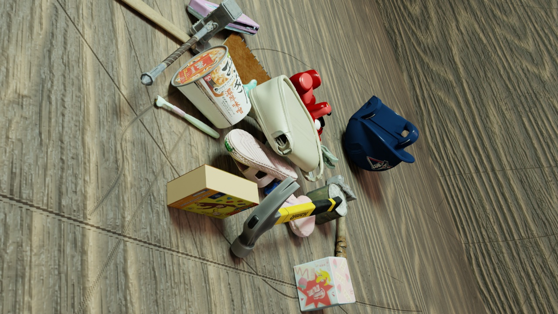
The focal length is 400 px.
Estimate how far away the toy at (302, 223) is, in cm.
91.0
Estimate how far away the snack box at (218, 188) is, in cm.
66.9
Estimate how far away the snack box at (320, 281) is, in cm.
84.6
